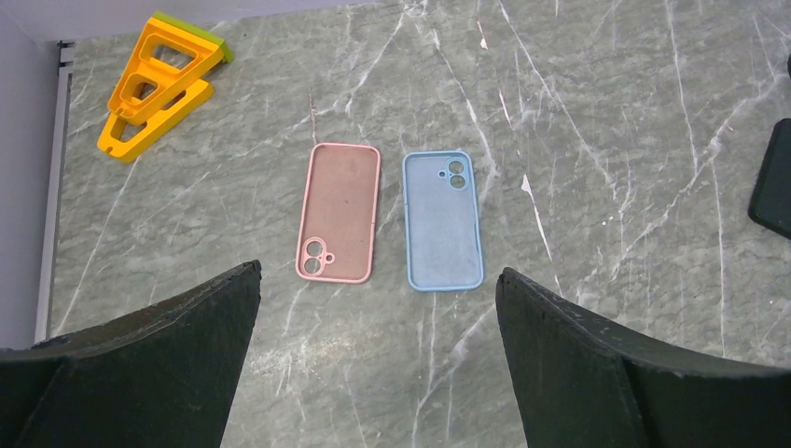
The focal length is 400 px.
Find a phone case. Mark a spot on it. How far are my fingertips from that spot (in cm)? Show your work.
Where the fingertips would meet: pixel (377, 273), depth ≈ 14.9 cm
Phone case: pixel (341, 189), depth ≈ 43.7 cm
Forward = object depth − fingertip depth = 43.7 − 14.9 = 28.8 cm
Right of the fingertips ≈ -5.1 cm
Down from the fingertips ≈ -5.8 cm
Straight-line distance = √(forward² + right² + down²) = √(28.8² + (-5.1)² + (-5.8)²) = 29.8 cm
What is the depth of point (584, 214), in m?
0.432
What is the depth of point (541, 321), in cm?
10.4
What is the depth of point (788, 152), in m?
0.450
